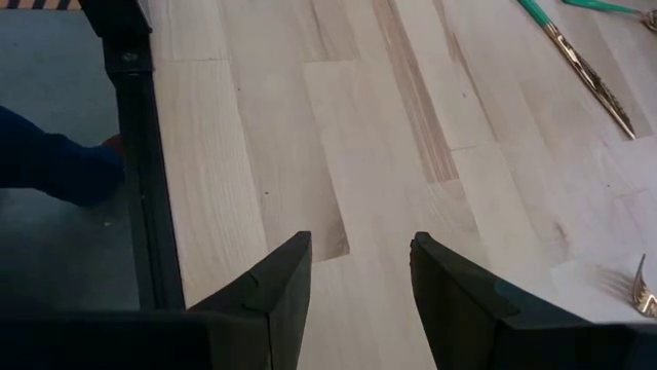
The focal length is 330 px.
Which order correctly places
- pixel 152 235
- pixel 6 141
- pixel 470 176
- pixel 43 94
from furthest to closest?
pixel 43 94
pixel 6 141
pixel 470 176
pixel 152 235

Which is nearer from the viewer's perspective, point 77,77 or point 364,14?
point 364,14

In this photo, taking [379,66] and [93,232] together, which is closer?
[379,66]

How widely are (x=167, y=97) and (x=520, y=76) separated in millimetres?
276

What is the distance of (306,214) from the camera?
195mm

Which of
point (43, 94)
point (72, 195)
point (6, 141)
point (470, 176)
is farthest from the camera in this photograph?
point (43, 94)

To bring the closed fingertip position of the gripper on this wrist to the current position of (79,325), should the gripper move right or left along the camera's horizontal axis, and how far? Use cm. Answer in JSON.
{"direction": "left", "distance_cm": 3.6}

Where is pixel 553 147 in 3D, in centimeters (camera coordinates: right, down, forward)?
(18.1, -3.2, 26.4)

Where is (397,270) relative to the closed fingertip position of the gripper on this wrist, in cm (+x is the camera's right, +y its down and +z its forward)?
(3.1, 3.2, 9.0)

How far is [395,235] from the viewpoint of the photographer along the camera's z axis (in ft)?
0.675

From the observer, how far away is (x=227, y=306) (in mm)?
58

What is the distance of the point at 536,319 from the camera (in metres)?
0.057

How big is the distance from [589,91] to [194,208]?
1.132 ft

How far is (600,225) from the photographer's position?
25.1cm

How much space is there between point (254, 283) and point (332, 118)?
166 millimetres

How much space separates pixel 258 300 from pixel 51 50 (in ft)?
4.122

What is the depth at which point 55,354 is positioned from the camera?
3.5cm

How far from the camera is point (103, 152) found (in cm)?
81.5

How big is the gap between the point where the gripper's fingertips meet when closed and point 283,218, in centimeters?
9.0

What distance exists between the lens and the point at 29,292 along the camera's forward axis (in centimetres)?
76.8

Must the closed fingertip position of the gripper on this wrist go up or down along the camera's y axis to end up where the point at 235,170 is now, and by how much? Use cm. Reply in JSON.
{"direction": "up", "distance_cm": 2.8}

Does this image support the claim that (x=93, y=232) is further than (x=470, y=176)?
Yes

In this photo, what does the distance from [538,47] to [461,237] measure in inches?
8.14

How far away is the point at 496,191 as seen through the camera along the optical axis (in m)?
0.236

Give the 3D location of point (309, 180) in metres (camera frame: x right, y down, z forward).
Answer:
(-0.012, -0.004, 0.202)

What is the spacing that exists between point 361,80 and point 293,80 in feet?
0.163

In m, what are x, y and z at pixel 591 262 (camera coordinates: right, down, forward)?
(0.191, 0.055, 0.239)
